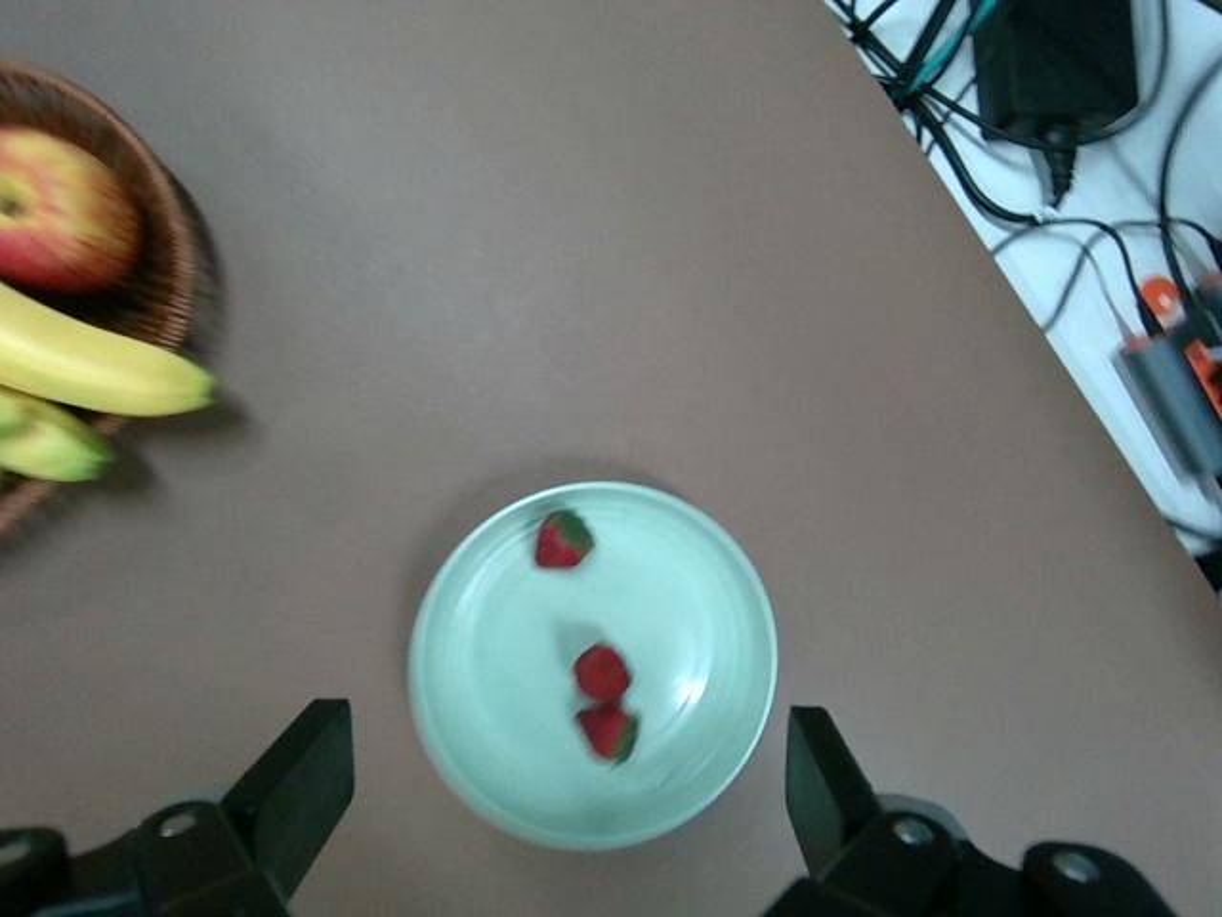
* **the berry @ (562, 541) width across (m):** 0.03
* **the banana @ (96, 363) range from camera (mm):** 331
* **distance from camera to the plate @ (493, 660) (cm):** 42
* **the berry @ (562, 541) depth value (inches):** 16
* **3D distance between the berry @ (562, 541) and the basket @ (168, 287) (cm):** 24
